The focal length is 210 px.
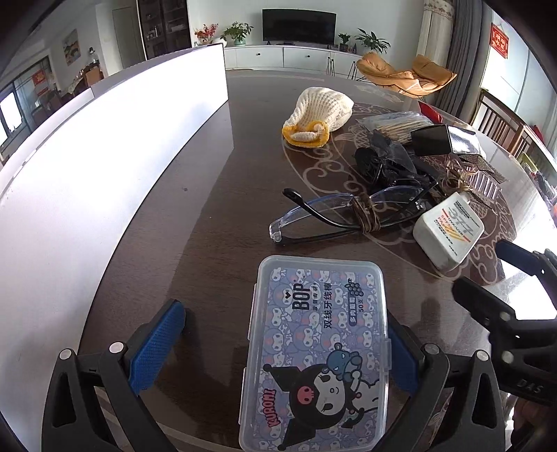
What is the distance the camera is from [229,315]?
0.374 ft

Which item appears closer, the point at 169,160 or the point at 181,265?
the point at 181,265

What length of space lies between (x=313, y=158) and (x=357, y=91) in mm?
312

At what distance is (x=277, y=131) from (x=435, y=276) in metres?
0.211

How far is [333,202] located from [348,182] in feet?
0.104

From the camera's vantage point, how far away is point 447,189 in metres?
0.172

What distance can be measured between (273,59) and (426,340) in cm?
293.5

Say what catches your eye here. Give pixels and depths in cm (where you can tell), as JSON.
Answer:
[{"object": "white container", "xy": [87, 173]}, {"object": "knitted cream pouch", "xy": [317, 114], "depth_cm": 18.3}, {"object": "clear plastic floss-pick box", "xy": [313, 350]}, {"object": "black crumpled bag", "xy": [390, 163], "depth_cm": 14.2}]

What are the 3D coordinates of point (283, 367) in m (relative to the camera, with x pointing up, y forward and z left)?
(-0.047, 0.070, -0.004)

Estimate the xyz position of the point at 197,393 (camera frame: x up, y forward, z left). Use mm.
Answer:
(-81, 89, 40)

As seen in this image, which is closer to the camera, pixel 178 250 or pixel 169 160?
pixel 178 250

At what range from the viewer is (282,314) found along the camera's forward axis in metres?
0.081

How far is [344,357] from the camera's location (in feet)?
0.234

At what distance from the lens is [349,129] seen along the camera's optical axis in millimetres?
228

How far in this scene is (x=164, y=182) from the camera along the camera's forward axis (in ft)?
0.573

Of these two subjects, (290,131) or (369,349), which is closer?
(369,349)

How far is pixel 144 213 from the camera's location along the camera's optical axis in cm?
15.5

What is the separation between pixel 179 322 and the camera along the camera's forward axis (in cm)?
10.2
